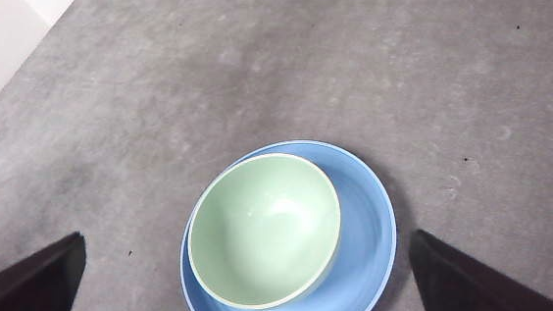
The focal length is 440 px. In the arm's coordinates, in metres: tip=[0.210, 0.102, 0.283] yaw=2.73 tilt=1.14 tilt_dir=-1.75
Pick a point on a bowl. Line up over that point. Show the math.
Bowl: pixel (263, 230)
Where the gripper would land: below the picture
Offset right in the picture ≈ -0.104 m
Offset up in the picture ≈ 0.155 m
Picture right, in the arm's axes = (cos(yaw), sin(yaw)) = (cos(2.73), sin(2.73)) = (-0.916, 0.400)
Picture up, in the arm's axes = (-sin(yaw), cos(yaw)) = (-0.400, -0.916)
Move = offset right · picture right + offset up · picture up = -0.104 · (-0.916, 0.400) + 0.155 · (-0.400, -0.916) = (0.033, -0.184) m
Goal = tip + move = (0.210, 0.102) + (0.033, -0.184) = (0.243, -0.082) m
Distance to move = √(0.033² + (-0.184)²) = 0.187 m
Lined up before the move (within 0.02 m)? 0.187 ≥ 0.02, so no
